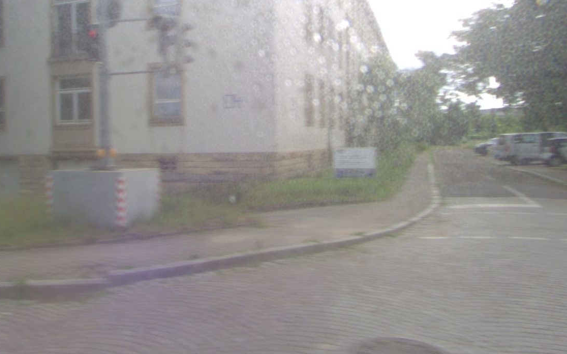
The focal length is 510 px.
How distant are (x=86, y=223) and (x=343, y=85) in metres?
25.4

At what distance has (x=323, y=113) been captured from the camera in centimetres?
2563

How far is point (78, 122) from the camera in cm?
1947

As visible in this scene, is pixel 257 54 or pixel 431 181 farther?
pixel 431 181

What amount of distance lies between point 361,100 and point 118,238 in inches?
1214

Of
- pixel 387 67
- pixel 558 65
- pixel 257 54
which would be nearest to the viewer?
pixel 257 54

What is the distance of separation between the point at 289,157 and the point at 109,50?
10838mm

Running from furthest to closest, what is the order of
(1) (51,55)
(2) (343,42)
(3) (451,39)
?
1. (2) (343,42)
2. (3) (451,39)
3. (1) (51,55)

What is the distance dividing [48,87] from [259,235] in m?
15.1

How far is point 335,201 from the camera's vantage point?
44.0 feet

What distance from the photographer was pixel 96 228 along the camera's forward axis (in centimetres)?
788

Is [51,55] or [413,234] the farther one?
[51,55]

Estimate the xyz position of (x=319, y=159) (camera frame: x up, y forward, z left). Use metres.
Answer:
(0.82, 24.26, -1.64)

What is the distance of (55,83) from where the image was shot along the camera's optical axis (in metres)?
19.4

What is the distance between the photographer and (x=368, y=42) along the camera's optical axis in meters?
45.3

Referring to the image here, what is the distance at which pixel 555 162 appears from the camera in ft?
96.4

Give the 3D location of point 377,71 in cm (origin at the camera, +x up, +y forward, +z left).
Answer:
(663, 3374, -599)

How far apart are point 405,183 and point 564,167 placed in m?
12.5

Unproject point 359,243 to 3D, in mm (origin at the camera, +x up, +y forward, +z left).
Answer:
(-1041, 8550, -1213)

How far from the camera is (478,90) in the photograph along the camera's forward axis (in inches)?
3268

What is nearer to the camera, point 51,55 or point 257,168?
point 257,168

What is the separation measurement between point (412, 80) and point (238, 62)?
64.0ft

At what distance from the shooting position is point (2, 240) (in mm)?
7092
